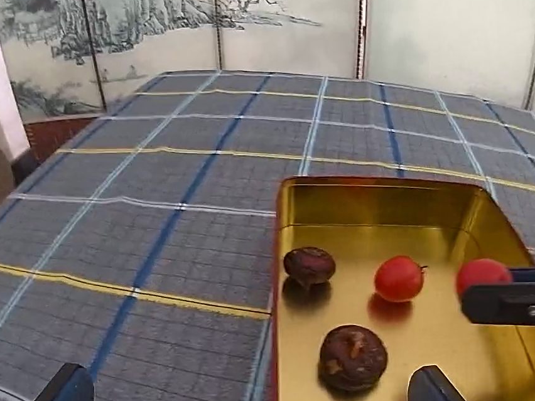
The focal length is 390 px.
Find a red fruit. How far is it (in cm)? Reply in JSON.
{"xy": [399, 279], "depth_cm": 23.6}
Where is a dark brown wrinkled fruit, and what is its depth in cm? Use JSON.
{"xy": [353, 356], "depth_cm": 19.6}
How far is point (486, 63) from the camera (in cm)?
76.9
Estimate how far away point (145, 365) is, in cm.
22.7
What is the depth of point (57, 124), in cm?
144.7
